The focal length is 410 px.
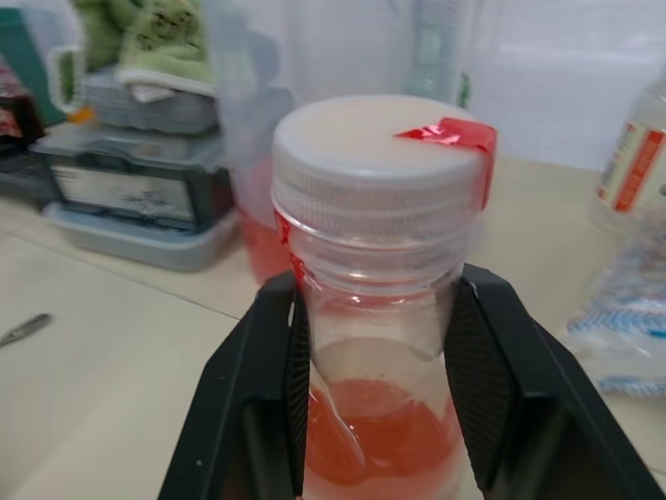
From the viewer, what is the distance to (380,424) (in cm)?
9.6

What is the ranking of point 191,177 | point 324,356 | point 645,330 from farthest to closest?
point 191,177
point 645,330
point 324,356

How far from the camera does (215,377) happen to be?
63 mm

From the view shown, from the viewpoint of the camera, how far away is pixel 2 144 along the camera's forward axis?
19.70 inches

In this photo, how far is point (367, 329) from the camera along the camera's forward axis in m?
0.078

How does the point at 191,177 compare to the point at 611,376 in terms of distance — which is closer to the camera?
the point at 611,376

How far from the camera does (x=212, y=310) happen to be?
32.3cm

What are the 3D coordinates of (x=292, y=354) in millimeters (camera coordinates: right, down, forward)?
(-7, 18, 67)

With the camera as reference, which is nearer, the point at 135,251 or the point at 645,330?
the point at 645,330

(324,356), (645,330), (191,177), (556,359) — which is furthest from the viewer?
(191,177)

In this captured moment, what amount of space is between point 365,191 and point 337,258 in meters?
0.014

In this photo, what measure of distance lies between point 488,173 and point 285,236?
0.037 metres

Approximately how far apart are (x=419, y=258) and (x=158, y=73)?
0.332 metres

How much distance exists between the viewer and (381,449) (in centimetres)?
9.6

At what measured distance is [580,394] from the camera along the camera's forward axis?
5.9cm

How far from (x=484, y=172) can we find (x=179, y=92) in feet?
1.125

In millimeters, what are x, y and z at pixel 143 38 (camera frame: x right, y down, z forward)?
(-160, -173, 339)

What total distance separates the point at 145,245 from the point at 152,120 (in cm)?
11.3

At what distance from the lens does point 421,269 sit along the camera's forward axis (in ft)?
0.225

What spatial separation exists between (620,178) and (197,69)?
0.386 meters

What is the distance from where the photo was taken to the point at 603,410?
59 millimetres

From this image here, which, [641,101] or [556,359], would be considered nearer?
[556,359]

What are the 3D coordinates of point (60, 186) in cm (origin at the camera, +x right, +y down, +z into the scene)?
(-25.5, -5.4, 37.7)
